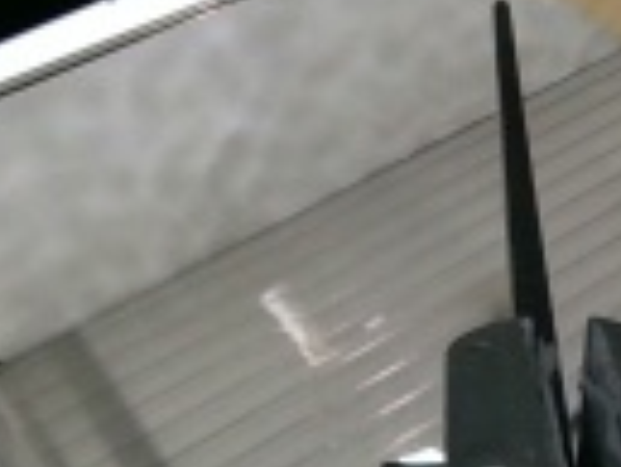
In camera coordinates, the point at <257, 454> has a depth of 26 cm.
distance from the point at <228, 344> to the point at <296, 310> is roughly 2 cm
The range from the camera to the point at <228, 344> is 29 cm.
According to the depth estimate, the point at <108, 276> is 30 cm from the camera.
